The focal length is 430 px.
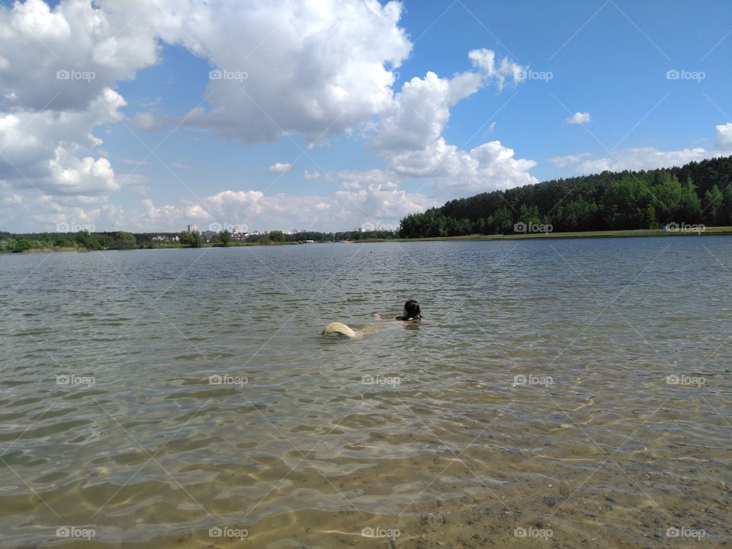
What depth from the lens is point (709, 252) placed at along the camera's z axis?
2359 inches

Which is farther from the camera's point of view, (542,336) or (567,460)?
(542,336)

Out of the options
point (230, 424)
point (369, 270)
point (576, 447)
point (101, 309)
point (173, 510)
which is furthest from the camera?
point (369, 270)

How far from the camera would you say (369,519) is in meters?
5.42

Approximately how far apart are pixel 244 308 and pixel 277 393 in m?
14.8

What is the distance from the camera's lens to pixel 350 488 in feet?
20.2

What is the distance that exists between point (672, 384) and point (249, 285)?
107ft

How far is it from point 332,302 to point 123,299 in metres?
14.9

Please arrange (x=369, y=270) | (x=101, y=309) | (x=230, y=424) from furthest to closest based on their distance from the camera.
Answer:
1. (x=369, y=270)
2. (x=101, y=309)
3. (x=230, y=424)

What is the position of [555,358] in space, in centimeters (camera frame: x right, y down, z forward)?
(550, 245, 1251)

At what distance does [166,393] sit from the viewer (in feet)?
33.6

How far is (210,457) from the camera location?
716 centimetres

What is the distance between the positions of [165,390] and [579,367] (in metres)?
10.7

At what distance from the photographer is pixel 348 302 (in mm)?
26016

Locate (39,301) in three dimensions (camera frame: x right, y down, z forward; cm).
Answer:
(-2189, 181, 2886)

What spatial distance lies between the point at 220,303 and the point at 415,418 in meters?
20.2

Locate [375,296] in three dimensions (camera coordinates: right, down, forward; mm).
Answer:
(632, 1440, 28547)

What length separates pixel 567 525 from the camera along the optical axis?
516cm

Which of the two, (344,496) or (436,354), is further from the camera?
(436,354)

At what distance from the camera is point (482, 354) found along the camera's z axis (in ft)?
42.9

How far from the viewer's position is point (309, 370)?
12062 millimetres

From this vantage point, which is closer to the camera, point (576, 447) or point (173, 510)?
point (173, 510)

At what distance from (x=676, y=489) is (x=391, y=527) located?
395 cm
